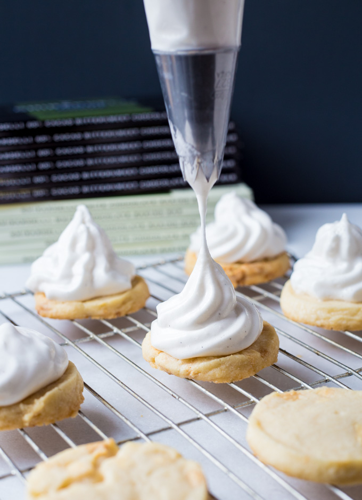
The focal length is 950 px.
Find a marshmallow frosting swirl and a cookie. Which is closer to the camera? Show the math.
Marshmallow frosting swirl: pixel (205, 308), depth ≈ 41.9 cm
Cookie: pixel (117, 474), depth ≈ 33.7 cm
Depths: 33.7 < 41.9
Answer: cookie
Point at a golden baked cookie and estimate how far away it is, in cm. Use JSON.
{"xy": [219, 363], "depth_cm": 41.0}
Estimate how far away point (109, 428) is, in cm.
39.2
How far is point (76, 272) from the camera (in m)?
0.485
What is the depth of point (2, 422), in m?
0.379
